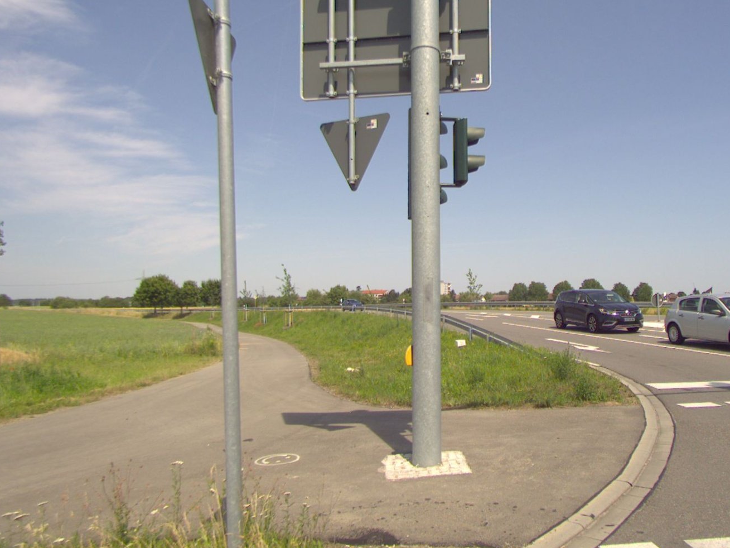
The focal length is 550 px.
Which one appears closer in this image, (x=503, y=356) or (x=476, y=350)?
(x=503, y=356)

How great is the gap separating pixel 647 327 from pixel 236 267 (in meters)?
22.8

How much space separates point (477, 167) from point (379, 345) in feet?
60.0

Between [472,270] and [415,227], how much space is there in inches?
2311

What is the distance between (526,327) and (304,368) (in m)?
12.5

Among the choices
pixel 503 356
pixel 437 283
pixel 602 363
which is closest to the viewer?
pixel 437 283

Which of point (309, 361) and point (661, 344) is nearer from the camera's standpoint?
point (661, 344)

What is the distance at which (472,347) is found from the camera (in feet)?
45.3

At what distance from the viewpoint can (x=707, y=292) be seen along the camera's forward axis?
583 inches

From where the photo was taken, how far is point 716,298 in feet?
47.0

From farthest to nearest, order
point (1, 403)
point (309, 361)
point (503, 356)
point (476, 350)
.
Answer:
point (309, 361)
point (476, 350)
point (503, 356)
point (1, 403)

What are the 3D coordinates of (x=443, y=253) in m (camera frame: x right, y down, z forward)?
(0.74, -0.18, 5.12)

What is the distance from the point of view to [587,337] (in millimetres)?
18226

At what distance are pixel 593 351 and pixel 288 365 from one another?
28.4 ft

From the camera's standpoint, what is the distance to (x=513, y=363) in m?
10.8

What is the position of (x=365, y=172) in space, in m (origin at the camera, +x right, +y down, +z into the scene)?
(0.02, -1.00, 5.68)

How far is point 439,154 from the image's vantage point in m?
5.24

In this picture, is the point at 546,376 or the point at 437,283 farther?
the point at 546,376

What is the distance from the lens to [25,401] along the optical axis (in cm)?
1016

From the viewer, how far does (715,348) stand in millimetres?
13933

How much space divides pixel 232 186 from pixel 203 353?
22.1 metres

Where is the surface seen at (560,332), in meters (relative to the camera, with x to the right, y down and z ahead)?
(7.57, 2.19, 20.85)

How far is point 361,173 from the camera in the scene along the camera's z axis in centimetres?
574
